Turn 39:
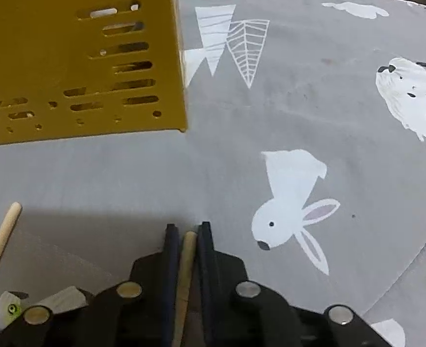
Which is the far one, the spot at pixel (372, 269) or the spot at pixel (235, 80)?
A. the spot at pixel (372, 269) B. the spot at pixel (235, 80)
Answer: B. the spot at pixel (235, 80)
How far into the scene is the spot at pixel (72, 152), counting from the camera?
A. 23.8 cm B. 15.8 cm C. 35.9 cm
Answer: B. 15.8 cm
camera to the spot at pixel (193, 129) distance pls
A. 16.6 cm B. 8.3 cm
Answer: A. 16.6 cm
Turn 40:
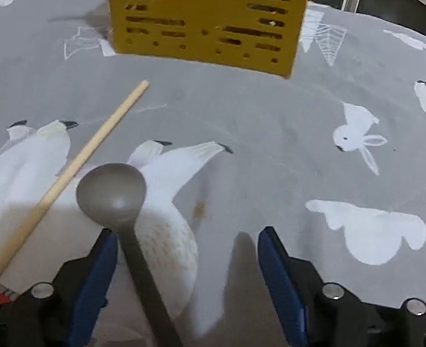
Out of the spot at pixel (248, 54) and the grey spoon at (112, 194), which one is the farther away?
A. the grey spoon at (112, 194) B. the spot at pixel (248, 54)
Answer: B. the spot at pixel (248, 54)
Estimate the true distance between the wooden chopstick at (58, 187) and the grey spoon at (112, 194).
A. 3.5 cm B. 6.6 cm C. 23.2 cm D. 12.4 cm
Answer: A. 3.5 cm
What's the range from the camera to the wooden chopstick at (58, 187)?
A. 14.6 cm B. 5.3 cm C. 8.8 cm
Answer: A. 14.6 cm
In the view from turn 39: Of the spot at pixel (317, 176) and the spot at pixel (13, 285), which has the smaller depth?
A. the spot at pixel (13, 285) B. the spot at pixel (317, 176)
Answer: A. the spot at pixel (13, 285)
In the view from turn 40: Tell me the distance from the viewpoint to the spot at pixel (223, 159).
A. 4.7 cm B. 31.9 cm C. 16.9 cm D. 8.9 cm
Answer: C. 16.9 cm
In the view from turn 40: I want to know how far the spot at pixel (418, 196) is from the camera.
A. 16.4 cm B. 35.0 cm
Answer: A. 16.4 cm
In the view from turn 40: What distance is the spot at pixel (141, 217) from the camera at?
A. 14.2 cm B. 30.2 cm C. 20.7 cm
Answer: A. 14.2 cm
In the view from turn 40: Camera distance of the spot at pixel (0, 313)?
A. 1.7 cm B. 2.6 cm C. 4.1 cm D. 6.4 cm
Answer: D. 6.4 cm
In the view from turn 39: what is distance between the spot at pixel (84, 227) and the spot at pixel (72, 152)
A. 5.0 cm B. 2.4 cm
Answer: A. 5.0 cm
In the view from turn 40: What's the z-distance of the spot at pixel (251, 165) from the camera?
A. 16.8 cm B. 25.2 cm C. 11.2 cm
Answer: A. 16.8 cm
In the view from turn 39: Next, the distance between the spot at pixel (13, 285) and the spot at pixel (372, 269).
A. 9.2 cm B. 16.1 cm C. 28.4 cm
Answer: B. 16.1 cm
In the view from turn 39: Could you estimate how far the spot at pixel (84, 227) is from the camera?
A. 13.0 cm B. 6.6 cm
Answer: A. 13.0 cm
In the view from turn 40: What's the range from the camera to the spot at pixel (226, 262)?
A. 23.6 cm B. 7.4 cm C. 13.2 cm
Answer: C. 13.2 cm
